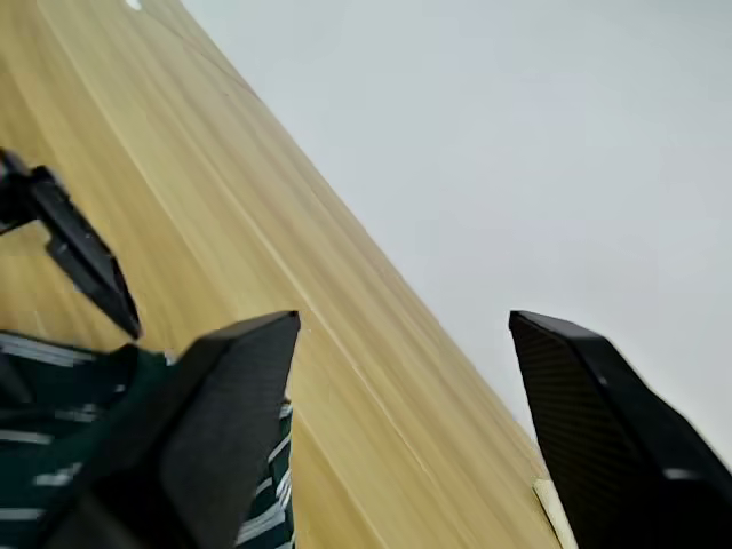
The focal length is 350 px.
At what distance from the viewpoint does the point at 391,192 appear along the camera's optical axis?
0.728m

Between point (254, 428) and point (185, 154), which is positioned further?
point (185, 154)

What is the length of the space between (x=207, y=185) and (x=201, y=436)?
42.1cm

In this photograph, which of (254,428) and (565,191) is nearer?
(254,428)

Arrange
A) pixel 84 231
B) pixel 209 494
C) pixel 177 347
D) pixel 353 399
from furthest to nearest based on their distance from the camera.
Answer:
pixel 353 399 > pixel 177 347 > pixel 84 231 > pixel 209 494

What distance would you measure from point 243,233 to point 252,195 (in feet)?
0.348

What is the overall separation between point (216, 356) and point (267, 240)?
0.393 m

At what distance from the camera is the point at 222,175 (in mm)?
454

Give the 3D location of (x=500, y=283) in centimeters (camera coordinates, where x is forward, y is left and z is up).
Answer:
(68.0, -25.0, 2.3)

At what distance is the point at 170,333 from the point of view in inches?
10.09

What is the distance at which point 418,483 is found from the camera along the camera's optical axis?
35.3cm

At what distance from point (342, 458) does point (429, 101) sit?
2.224 feet

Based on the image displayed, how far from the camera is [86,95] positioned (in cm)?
35.7

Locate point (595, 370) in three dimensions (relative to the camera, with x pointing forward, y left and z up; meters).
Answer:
(0.063, -0.040, -0.014)

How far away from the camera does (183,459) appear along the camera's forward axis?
5.3 centimetres

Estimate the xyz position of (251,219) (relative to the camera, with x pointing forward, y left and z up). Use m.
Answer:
(0.440, 0.154, 0.096)

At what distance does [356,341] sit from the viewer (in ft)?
1.450

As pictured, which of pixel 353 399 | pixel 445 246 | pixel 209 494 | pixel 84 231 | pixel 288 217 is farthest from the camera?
pixel 445 246

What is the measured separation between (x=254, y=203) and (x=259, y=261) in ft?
0.396

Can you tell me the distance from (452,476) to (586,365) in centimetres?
39.9

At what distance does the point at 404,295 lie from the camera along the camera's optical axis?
69.5 centimetres

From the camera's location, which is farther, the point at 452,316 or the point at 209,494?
the point at 452,316

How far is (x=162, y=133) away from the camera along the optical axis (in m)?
0.417
